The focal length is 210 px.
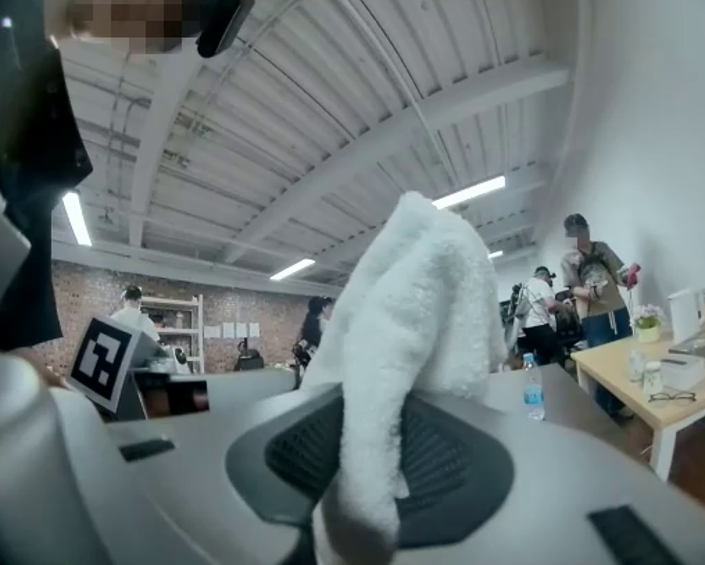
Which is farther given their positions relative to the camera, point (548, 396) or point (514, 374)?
point (514, 374)

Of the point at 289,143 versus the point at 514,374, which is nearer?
the point at 514,374

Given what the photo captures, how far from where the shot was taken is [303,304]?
553.3 centimetres

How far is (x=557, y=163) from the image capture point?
1.693m

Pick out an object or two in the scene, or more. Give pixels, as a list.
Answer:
- white cloth (405, 329)

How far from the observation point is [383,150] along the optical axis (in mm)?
1769

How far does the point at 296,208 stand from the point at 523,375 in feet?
9.039

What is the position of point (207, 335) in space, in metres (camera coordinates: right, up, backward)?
(-2.751, -0.992, -3.567)

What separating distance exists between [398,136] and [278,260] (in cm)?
365.5

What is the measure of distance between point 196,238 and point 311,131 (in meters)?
2.889

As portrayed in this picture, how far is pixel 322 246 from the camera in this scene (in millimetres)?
4369

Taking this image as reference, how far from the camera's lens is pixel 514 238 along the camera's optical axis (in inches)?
172.15

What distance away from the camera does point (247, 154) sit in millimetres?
1949

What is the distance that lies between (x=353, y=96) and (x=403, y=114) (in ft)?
1.593

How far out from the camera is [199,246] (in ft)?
11.777

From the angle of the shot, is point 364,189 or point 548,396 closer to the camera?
point 548,396

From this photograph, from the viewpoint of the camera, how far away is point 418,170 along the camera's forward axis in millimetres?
2417

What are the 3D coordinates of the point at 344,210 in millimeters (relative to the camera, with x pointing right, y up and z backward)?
(-131, 1135, -3208)
